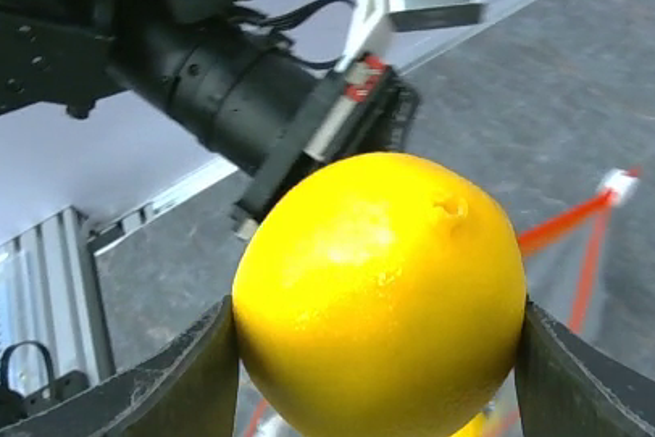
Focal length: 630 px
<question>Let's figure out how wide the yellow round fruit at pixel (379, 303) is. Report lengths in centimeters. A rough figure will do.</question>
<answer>6</answer>
